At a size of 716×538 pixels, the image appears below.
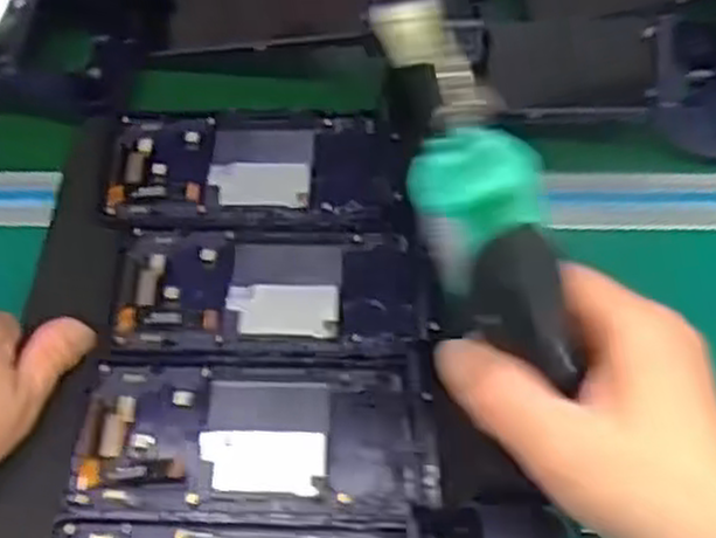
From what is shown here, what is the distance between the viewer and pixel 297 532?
411 millimetres

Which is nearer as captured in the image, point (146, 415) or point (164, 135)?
point (146, 415)

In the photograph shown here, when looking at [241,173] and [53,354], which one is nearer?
[53,354]

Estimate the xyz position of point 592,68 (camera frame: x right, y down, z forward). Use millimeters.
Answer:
(137, -117, 548)

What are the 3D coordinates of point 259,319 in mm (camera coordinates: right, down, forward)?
(-50, 26, 473)

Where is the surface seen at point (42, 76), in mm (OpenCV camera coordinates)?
(-183, -112, 531)

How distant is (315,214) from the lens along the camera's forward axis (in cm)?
50.7

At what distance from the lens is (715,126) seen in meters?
0.534

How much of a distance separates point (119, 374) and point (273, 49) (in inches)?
9.31

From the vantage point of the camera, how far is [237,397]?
0.448 meters

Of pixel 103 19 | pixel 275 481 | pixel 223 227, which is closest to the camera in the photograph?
pixel 275 481

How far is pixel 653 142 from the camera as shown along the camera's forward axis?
54.9cm

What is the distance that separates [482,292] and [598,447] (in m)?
0.063

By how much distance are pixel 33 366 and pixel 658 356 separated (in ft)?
0.919

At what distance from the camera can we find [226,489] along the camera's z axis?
422mm

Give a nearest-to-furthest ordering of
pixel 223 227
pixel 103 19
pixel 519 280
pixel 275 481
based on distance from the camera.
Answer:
pixel 519 280 → pixel 275 481 → pixel 223 227 → pixel 103 19

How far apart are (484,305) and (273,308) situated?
18.8 cm

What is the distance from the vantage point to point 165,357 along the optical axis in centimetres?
45.6

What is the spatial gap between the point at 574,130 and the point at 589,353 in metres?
0.251

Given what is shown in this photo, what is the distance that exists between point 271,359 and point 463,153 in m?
0.199

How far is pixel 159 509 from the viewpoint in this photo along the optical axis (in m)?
0.413

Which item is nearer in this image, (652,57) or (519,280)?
(519,280)

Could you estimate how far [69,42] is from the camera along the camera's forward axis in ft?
1.877
